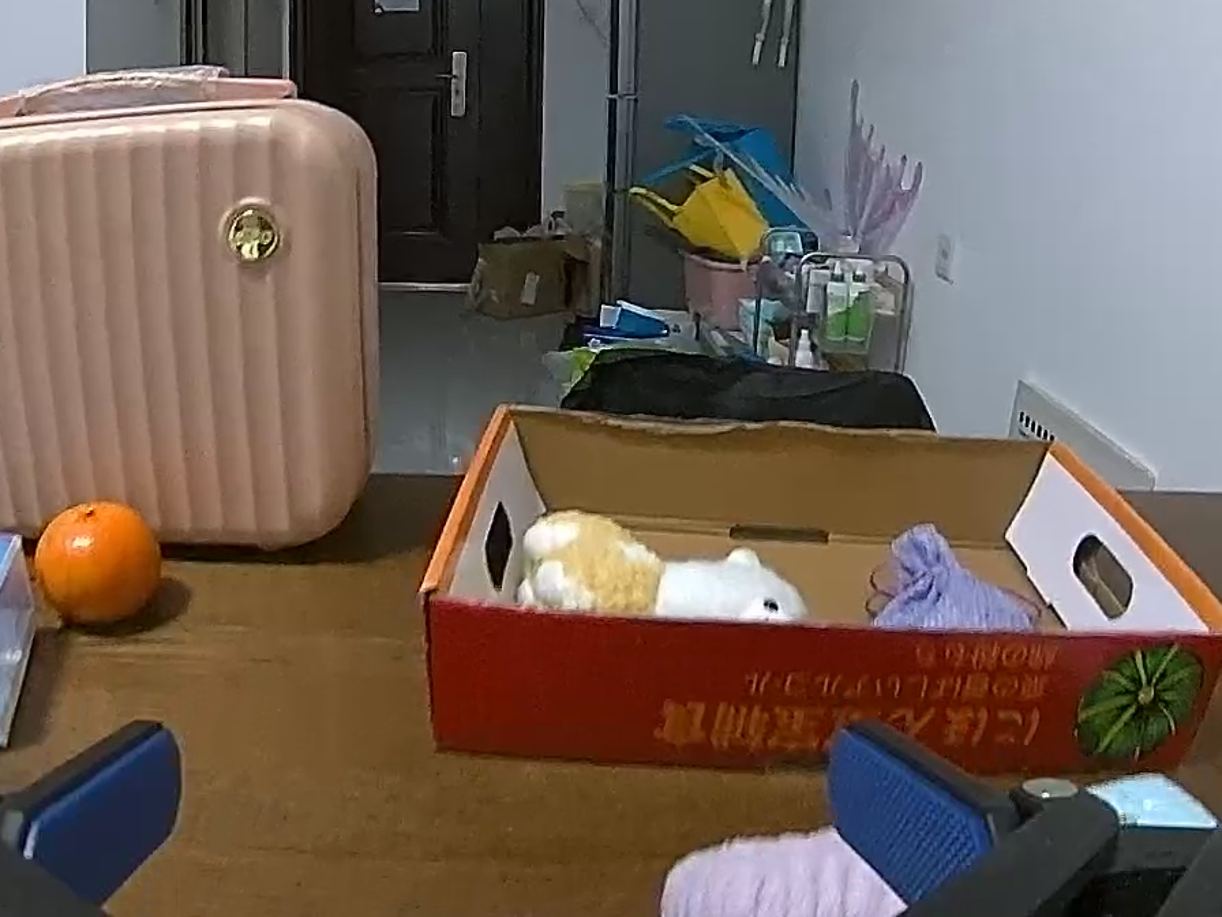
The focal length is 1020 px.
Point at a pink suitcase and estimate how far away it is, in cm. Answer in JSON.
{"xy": [92, 283], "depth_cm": 48.4}
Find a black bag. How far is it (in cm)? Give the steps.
Pixel: (698, 388)
Opposite edges: (580, 380), (921, 398)
Apparent span = √((921 − 580)² + (398 − 380)²) = 341 px
Real span ≈ 45.2 cm
Depth = focal length × real span / apparent span = 1020 × 45.2 / 341 = 135.2 cm
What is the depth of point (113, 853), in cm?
11.6
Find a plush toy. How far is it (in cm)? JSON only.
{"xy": [577, 560], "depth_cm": 42.8}
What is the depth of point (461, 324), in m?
4.272
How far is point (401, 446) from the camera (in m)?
2.947
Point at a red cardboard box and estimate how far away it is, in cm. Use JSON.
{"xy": [1108, 689], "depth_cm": 35.0}
